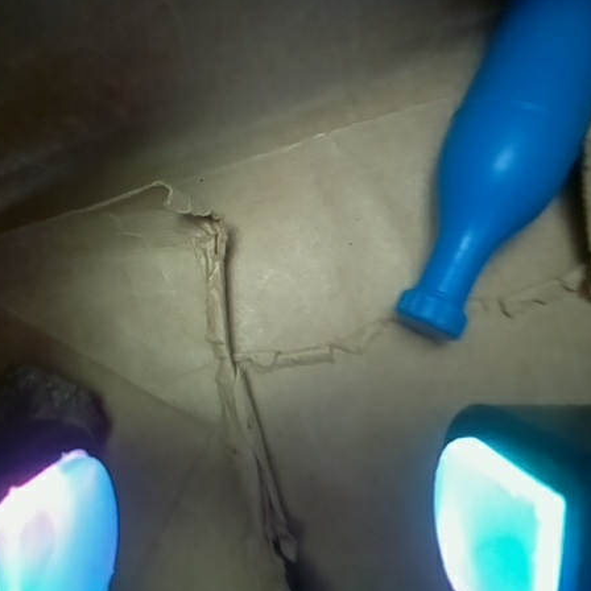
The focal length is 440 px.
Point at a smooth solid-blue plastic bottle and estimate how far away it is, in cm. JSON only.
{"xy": [513, 141], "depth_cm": 10.2}
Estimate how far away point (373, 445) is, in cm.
11.9
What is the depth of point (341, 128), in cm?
12.9
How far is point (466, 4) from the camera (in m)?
0.12
